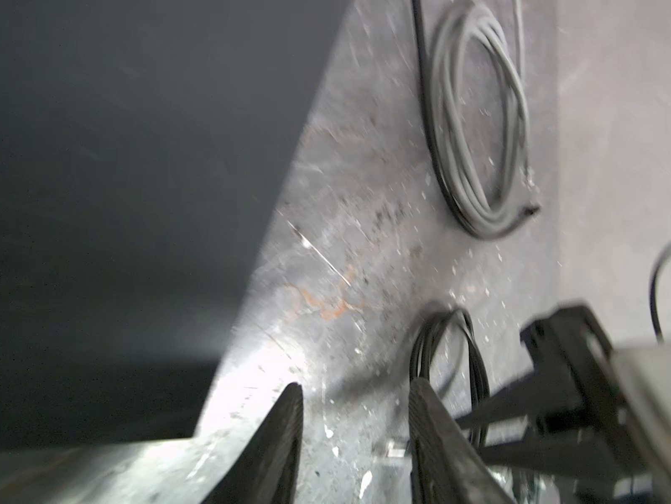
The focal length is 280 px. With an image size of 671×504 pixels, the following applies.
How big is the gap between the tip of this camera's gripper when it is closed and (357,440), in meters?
0.09

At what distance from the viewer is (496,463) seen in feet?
0.44

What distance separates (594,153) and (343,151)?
0.67 m

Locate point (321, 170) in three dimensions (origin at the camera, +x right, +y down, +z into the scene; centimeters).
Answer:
(-0.6, -3.8, 13.9)

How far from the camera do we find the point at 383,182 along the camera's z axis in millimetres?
171

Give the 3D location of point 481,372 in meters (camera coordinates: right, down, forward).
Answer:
(0.136, 0.104, 0.257)

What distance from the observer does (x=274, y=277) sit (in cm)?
12.6

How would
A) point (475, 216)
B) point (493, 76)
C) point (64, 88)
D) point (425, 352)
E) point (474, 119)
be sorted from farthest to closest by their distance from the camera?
point (493, 76) > point (474, 119) > point (475, 216) > point (425, 352) > point (64, 88)

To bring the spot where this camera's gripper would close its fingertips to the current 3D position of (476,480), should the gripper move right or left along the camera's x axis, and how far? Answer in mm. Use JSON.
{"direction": "right", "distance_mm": 20}

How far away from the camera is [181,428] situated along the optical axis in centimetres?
10.5

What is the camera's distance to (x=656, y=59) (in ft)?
1.45

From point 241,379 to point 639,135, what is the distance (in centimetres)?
75.7

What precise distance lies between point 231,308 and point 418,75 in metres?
0.18

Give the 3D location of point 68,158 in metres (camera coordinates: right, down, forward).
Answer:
(-0.071, -0.023, 0.080)

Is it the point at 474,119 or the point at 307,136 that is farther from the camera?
the point at 474,119

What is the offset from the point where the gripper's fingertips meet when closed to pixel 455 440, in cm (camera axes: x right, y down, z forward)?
(2.0, -0.8, -3.4)

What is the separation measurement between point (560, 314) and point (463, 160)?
0.358ft

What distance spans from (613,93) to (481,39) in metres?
0.48

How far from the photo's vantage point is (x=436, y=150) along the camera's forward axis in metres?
0.20

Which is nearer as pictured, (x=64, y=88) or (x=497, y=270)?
(x=64, y=88)

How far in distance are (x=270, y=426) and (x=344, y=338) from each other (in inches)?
3.34

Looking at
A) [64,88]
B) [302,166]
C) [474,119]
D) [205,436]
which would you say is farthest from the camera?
[474,119]

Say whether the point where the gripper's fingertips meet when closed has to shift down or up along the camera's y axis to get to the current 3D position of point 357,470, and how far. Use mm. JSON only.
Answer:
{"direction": "down", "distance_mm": 71}

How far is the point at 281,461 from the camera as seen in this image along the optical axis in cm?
6.8

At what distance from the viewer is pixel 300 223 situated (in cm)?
13.3

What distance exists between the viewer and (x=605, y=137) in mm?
516

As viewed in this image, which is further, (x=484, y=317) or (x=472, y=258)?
(x=484, y=317)
